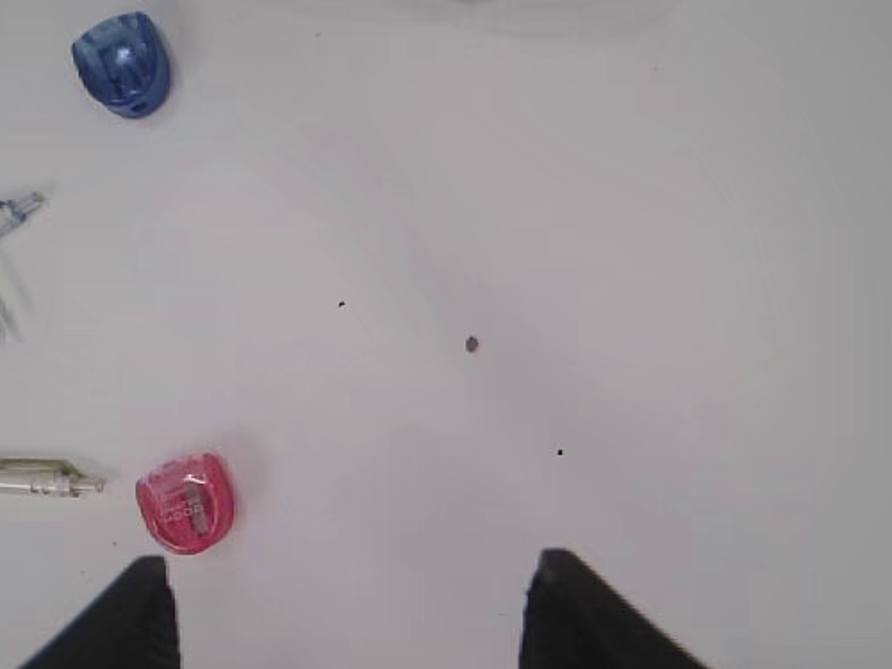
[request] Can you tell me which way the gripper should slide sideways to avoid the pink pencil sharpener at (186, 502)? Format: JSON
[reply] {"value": "right"}
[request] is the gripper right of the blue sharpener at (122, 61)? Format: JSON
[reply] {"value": true}
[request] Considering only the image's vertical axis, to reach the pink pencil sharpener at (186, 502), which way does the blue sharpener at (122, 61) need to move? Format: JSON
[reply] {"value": "down"}
